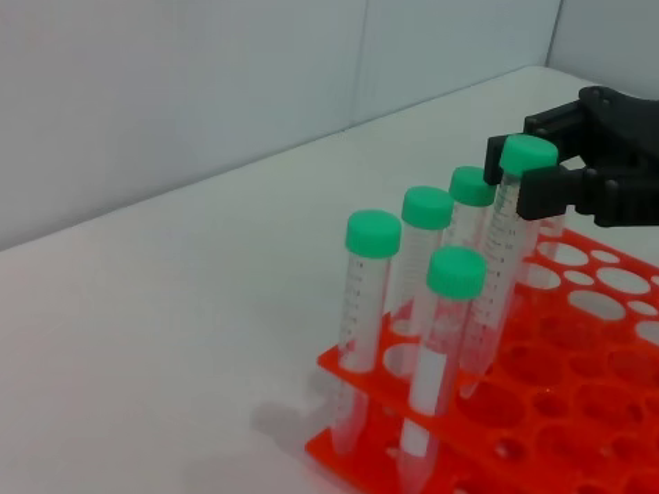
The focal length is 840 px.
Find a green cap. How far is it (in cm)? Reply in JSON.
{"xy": [456, 277], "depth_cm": 29.2}
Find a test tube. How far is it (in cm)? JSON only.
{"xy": [373, 229], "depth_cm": 30.7}
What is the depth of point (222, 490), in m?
0.34
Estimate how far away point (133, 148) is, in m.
0.52
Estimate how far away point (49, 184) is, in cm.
48.0
